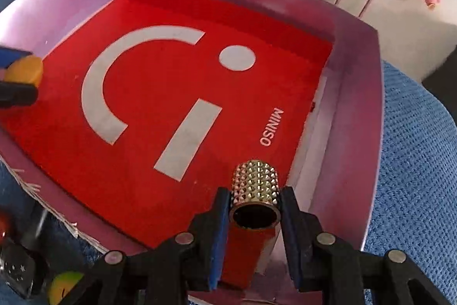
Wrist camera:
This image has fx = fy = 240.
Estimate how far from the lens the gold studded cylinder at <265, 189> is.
11.4 centimeters
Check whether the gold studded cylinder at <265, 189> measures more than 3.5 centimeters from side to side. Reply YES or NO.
NO
